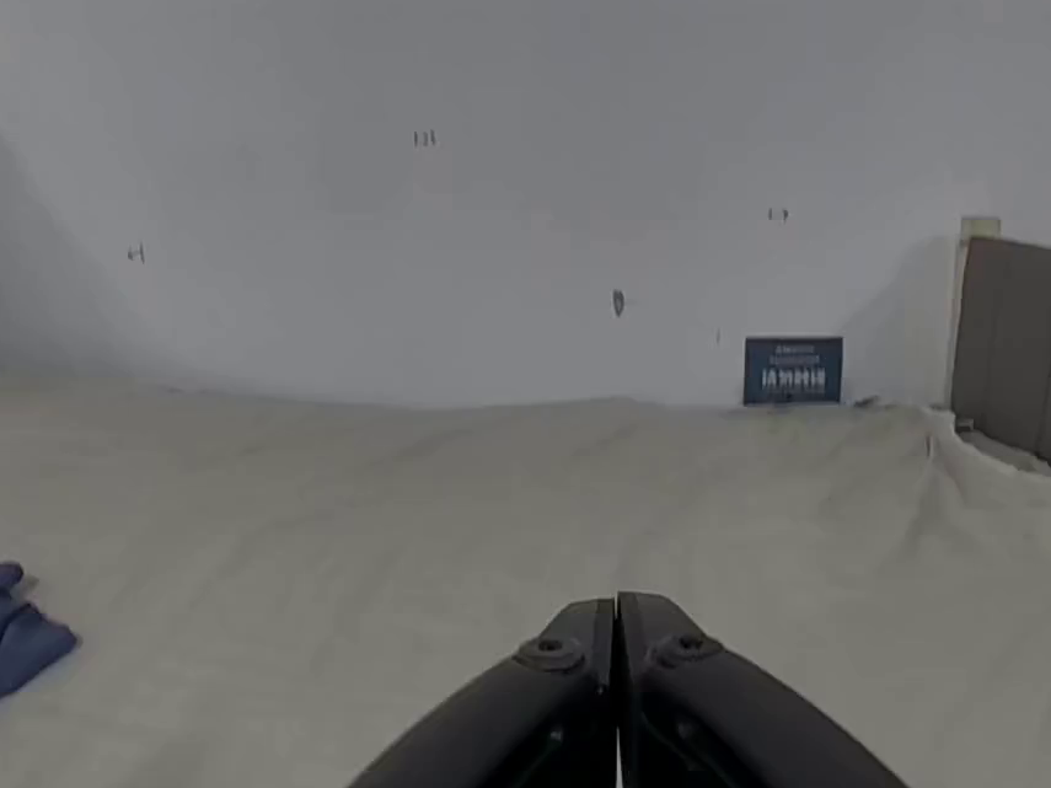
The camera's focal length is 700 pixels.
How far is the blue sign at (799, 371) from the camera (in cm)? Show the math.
Actual size ~ 17.5 cm
Edges: (745, 371), (841, 371)
Size in the image = 841 - 745 = 96 px
Depth = focal length * actual size / size in the image = 700 * 17.5 / 96 = 127.6 cm
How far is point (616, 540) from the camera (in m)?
0.703
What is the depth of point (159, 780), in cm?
32.3
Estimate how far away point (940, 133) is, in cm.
113.4
